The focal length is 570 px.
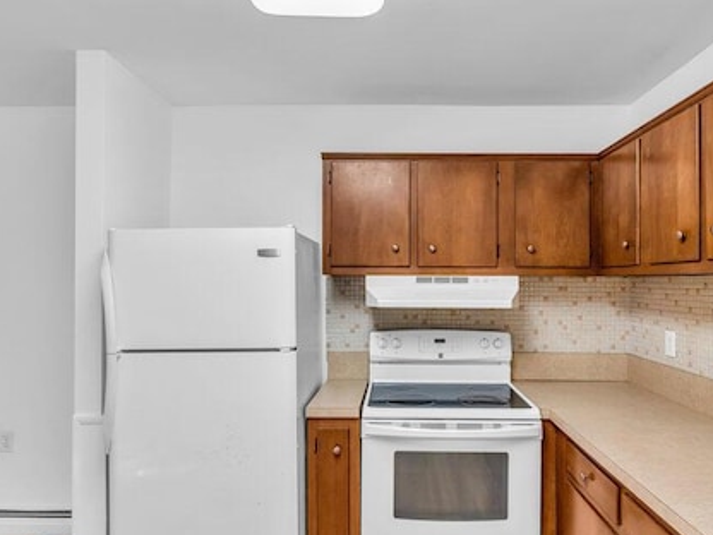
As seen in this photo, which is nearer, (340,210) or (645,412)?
(645,412)

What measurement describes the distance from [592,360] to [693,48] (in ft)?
5.11

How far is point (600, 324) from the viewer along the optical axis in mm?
2976

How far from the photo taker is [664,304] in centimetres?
259

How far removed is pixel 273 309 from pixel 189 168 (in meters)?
1.31

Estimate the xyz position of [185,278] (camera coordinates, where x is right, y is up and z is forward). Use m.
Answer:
(-0.65, -0.04, 2.24)

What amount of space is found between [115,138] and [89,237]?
1.49 feet

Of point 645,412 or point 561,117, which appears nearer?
point 645,412

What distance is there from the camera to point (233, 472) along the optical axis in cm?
223

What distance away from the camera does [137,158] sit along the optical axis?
2745mm

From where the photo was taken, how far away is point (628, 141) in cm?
229

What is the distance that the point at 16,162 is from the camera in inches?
128

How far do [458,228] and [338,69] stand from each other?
36.1 inches

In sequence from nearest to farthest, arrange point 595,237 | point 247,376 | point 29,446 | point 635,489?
point 635,489 → point 247,376 → point 595,237 → point 29,446

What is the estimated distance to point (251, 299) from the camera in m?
2.24

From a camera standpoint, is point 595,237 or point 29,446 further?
point 29,446

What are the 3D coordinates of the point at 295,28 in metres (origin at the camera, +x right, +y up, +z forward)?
(-0.22, 0.89, 2.17)

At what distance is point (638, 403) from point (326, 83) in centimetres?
205

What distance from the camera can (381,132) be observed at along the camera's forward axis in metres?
3.09

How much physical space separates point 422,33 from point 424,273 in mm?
1079

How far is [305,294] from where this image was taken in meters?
2.55

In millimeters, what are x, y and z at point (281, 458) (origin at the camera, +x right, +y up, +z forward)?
(-286, -745, 2226)

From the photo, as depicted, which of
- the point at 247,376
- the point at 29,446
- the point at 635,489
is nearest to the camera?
the point at 635,489
